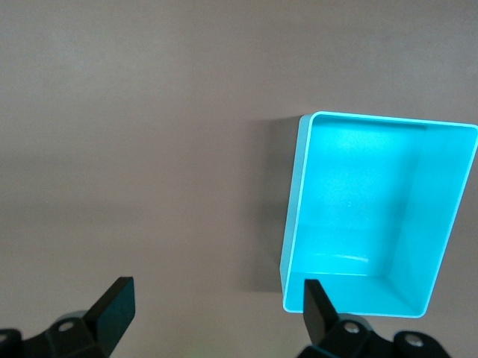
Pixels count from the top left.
Robot self-check: advance 200mm in gripper direction; still short of the turquoise bin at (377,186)? -> yep
Operator question: how far should I jog the arm left/right and up/down to center on the turquoise bin? Give it in millimeters. Just the number. Count right and down as positive. -> [261, -8]
